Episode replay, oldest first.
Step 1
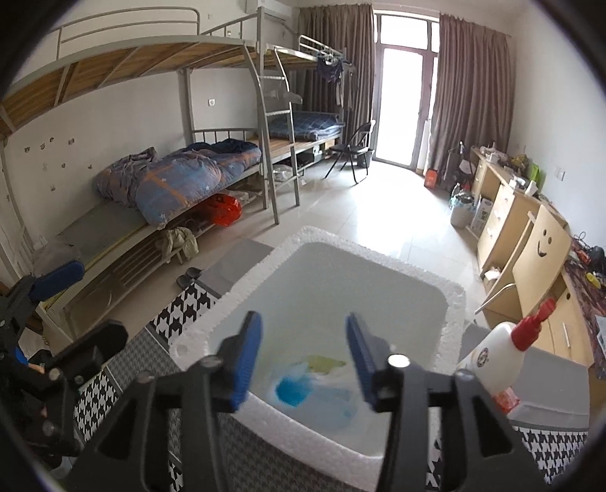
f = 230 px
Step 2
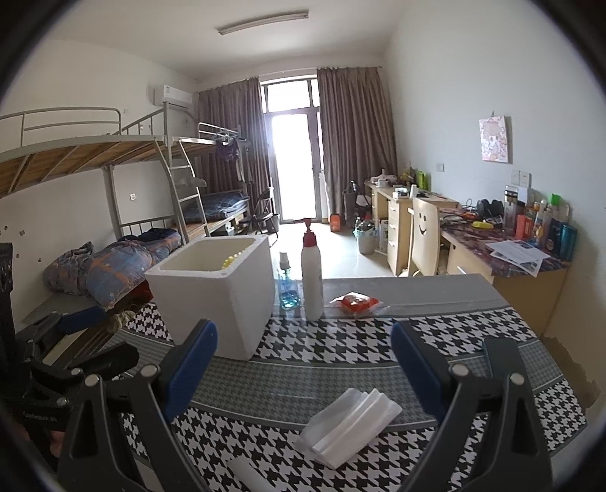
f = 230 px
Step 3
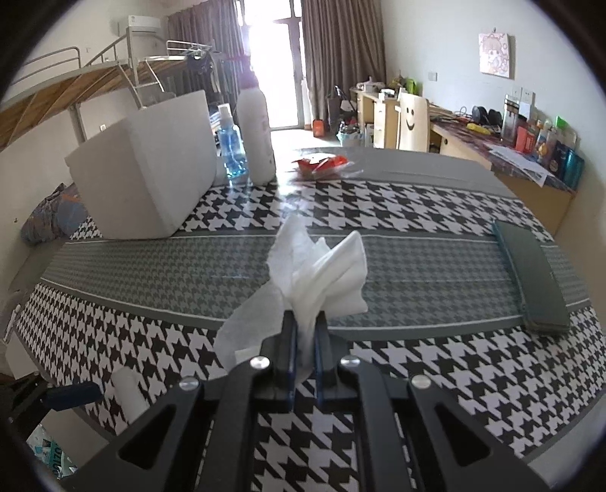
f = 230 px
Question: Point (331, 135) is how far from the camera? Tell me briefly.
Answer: The photo places point (331, 135) at a depth of 304.0 centimetres.

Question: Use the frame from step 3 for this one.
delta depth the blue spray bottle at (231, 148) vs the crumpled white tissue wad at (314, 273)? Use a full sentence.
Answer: Taking the crumpled white tissue wad at (314, 273) as the reference, the blue spray bottle at (231, 148) is farther away by 22.6 centimetres.

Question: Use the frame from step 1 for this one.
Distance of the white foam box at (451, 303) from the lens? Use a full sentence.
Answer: The distance from the camera to the white foam box at (451, 303) is 16.0 centimetres.

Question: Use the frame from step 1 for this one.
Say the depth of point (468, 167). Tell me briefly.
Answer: Point (468, 167) sits 213.0 centimetres from the camera.

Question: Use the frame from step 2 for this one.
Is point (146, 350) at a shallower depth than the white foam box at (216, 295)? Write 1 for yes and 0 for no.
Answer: 0

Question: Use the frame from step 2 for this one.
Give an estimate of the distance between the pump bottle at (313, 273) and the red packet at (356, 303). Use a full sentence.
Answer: The Euclidean distance from the pump bottle at (313, 273) to the red packet at (356, 303) measures 11.4 centimetres.

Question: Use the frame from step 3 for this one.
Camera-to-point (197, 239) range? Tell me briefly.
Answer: The distance from the camera to point (197, 239) is 25.0 centimetres.

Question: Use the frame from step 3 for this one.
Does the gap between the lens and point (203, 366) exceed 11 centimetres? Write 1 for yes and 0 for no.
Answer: 1

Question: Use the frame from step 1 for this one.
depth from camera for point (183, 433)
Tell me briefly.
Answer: The photo places point (183, 433) at a depth of 4.1 centimetres.

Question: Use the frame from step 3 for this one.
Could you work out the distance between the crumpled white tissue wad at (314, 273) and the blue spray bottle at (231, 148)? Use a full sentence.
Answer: As the crow flies, the crumpled white tissue wad at (314, 273) to the blue spray bottle at (231, 148) is 31.7 centimetres.

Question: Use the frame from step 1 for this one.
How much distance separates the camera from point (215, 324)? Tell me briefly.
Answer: Along the camera's viewing axis, point (215, 324) is 14.8 centimetres out.

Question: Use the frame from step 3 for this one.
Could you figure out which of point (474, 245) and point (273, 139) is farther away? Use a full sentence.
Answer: Of point (474, 245) and point (273, 139), the one sitting further away is point (273, 139).

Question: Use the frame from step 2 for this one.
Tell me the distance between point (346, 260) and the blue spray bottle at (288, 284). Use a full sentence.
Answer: The actual distance between point (346, 260) and the blue spray bottle at (288, 284) is close to 213.1 centimetres.

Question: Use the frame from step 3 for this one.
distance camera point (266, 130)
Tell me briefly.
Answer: The camera is separated from point (266, 130) by 28.4 centimetres.

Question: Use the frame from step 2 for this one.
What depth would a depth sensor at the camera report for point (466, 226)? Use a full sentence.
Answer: Relative to the camera, point (466, 226) sits at a depth of 93.8 centimetres.

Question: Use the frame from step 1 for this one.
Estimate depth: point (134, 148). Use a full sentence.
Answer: As far as I can tell, point (134, 148) is 153.6 centimetres from the camera.

